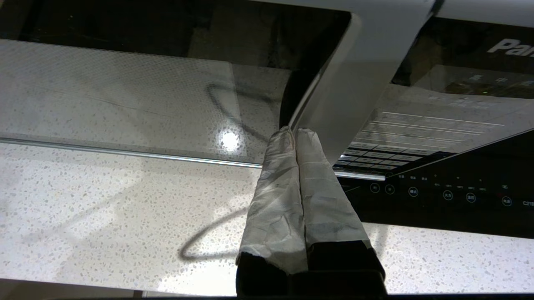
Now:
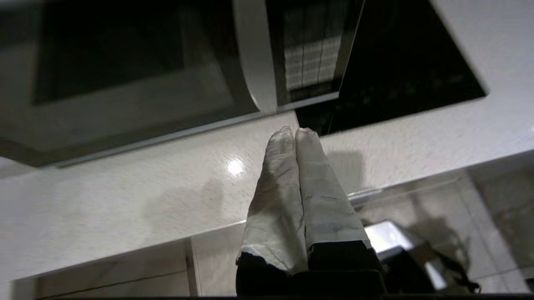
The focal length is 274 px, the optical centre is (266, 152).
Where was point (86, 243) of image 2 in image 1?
[1, 253]
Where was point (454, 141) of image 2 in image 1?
[503, 285]
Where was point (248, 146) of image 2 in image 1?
[245, 194]
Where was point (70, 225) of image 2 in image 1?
out of view
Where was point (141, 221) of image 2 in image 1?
[81, 246]
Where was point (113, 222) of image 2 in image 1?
[46, 236]
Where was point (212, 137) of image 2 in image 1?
[205, 167]
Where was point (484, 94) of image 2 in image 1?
out of view
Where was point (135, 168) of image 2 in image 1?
[96, 173]
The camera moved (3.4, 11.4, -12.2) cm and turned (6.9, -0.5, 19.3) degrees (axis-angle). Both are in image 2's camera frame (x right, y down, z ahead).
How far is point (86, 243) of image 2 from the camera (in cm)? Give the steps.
Same point in image 1: (1, 253)
Lens distortion: small
With the camera's turn undone = (1, 253) rotated by (-6.9, 0.5, -19.3) degrees = (43, 380)
Parallax in y = 380 - 243 = 137 px
Pixels from centre = 380 - 152 = 228 px
Depth = (focal length * move down - pixels from centre * move ahead) / parallax = (274 * 11.4 - 228 * (-12.2)) / 137 = (3123.6 - (-2781.6)) / 137 = 5905.2 / 137 = 43.1 cm
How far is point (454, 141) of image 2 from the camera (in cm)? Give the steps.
Same point in image 1: (503, 285)
Lens distortion: small
With the camera's turn undone = (503, 285) rotated by (-6.9, 0.5, -19.3) degrees = (557, 235)
Parallax in x = 557 - 454 = 103 px
Pixels from centre = 557 - 266 = 291 px
Depth = (focal length * move right - pixels from centre * move ahead) / parallax = (274 * 3.4 - 291 * (-12.2)) / 103 = (931.6 - (-3550.2)) / 103 = 4481.8 / 103 = 43.5 cm
